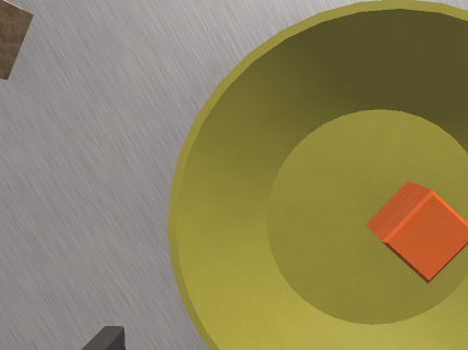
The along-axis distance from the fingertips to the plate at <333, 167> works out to 35 millimeters.
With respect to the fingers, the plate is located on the right.
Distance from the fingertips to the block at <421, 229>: 55 millimeters.
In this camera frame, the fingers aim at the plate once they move up.
